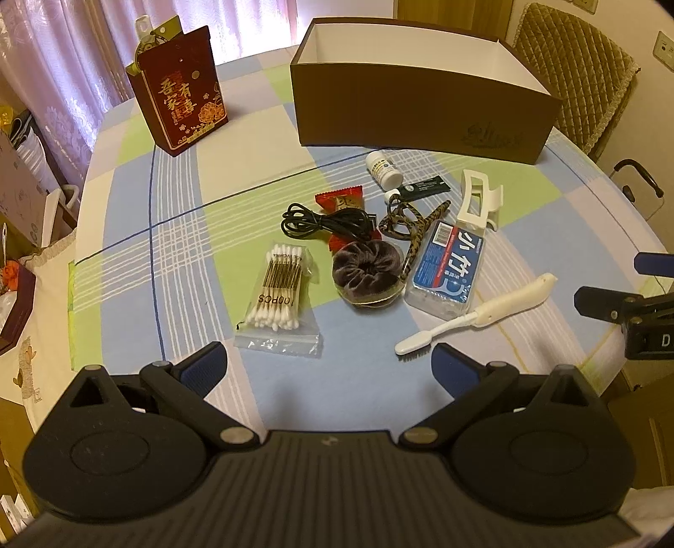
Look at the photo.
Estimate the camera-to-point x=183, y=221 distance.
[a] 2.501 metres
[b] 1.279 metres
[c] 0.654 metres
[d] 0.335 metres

d

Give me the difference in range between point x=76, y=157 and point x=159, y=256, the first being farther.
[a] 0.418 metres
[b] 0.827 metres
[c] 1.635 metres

b

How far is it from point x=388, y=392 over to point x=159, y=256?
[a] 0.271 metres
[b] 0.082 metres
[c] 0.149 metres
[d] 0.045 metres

a

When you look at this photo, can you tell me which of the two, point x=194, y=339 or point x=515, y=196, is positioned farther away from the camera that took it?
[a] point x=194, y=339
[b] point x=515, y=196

b

